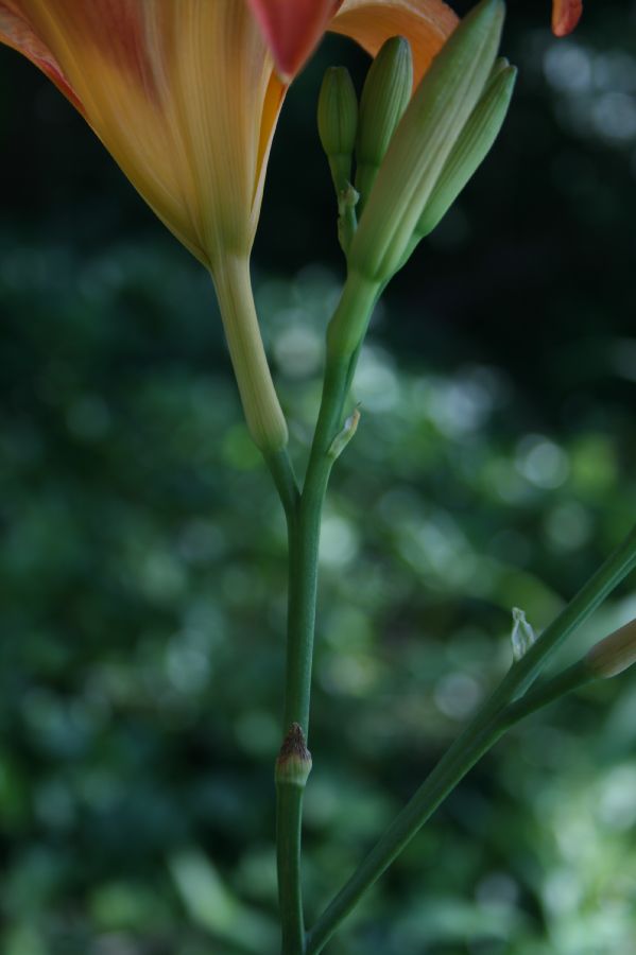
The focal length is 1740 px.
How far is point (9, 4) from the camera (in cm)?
30.1
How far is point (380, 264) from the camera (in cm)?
29.8
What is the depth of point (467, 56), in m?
0.280
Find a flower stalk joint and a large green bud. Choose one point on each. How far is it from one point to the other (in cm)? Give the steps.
Flower stalk joint: pixel (293, 759), depth ≈ 29.0 cm
Large green bud: pixel (470, 146), depth ≈ 30.2 cm
Difference in the image plane ≈ 10.9 cm
Depth difference = 30.2 - 29.0 = 1.2 cm
Distance = sqrt(difference in the image plane^2 + depth difference^2) = sqrt(10.9^2 + 1.2^2) = 11.0 cm
